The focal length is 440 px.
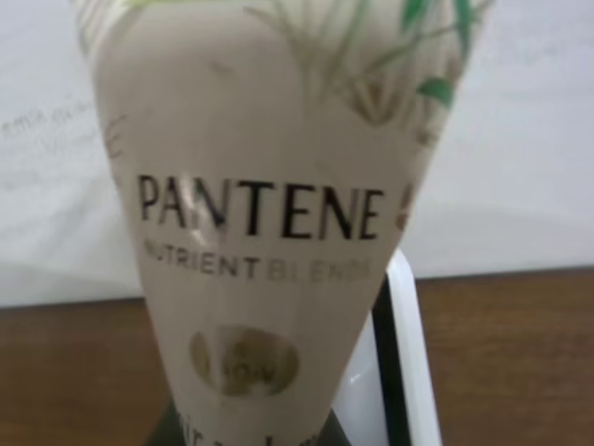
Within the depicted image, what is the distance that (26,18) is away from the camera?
0.140 meters

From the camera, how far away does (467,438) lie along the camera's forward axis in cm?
19.4

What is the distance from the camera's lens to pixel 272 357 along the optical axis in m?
0.056

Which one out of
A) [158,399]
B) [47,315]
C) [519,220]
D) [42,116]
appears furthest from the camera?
[47,315]

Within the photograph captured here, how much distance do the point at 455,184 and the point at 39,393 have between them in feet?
0.915

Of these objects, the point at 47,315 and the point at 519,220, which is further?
the point at 47,315

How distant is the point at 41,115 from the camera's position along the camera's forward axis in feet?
0.572

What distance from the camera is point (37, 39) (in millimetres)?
146

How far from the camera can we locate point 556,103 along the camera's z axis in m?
0.160

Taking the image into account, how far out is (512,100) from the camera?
0.523ft

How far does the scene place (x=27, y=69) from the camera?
0.157 meters

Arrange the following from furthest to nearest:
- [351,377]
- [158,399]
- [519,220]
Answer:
[158,399] > [519,220] > [351,377]

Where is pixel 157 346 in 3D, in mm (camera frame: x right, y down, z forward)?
(-88, 78, 265)

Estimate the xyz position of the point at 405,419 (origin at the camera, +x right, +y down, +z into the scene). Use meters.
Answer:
(0.032, 0.060, 0.137)

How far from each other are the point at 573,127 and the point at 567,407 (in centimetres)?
11.2

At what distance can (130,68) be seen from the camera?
5.5cm

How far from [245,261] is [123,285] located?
0.262 m

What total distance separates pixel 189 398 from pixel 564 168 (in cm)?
17.6

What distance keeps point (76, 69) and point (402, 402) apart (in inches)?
6.38

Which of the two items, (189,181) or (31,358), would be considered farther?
(31,358)

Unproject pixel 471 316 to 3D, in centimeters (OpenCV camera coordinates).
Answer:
(8.4, 4.6, 22.6)

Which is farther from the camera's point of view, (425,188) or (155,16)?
(425,188)

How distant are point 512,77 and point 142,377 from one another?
0.238 meters
